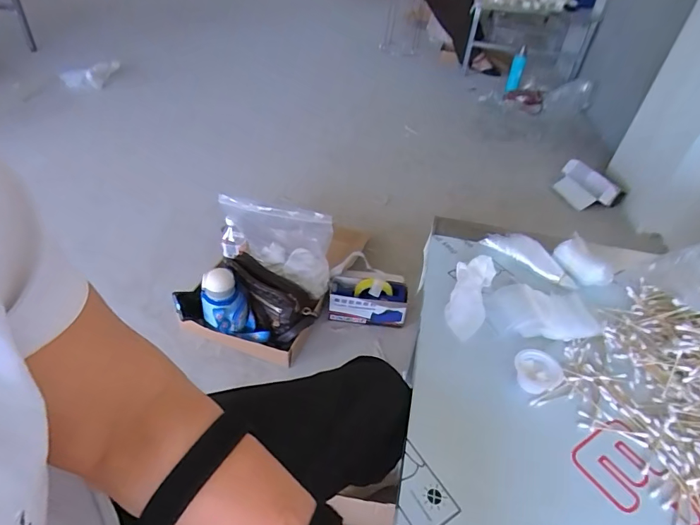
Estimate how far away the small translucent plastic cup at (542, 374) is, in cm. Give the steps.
Opposite edges: (516, 374), (563, 374)
Physical size ≈ 5.8 cm
Size in pixels = 563 − 516 = 47 px
Focal length ≈ 420 px
Depth = focal length × physical size / size in pixels = 420 × 5.8 / 47 = 51.8 cm
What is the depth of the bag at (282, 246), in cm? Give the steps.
Opposite edges: (218, 196), (324, 294)
Physical size ≈ 36.6 cm
Size in pixels = √((324 − 218)² + (294 − 196)²) = 144 px
Depth = focal length × physical size / size in pixels = 420 × 36.6 / 144 = 106.8 cm
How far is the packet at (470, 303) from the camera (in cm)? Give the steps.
Opposite edges: (481, 255), (460, 341)
Physical size ≈ 12.9 cm
Size in pixels = √((481 − 460)² + (341 − 255)²) = 89 px
Depth = focal length × physical size / size in pixels = 420 × 12.9 / 89 = 60.9 cm
